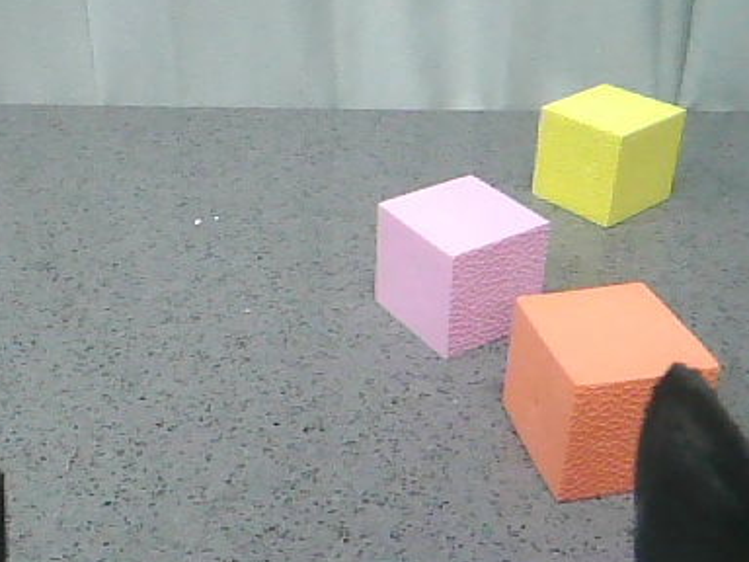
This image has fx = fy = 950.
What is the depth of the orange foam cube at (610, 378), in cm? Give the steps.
Physical span ≈ 8.3 cm
Edge pixels: (600, 286), (623, 490)
Apparent span = √((623 − 600)² + (490 − 286)²) = 205 px
Distance from the camera = focal length × physical span / apparent span = 950 × 8.3 / 205 = 38.5 cm
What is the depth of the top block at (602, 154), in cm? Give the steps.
Physical span ≈ 8.3 cm
Edge pixels: (539, 142), (673, 168)
Apparent span = √((673 − 539)² + (168 − 142)²) = 136 px
Distance from the camera = focal length × physical span / apparent span = 950 × 8.3 / 136 = 58.0 cm
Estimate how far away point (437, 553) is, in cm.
36.3
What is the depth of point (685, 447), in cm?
9.5
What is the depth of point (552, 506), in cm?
38.3
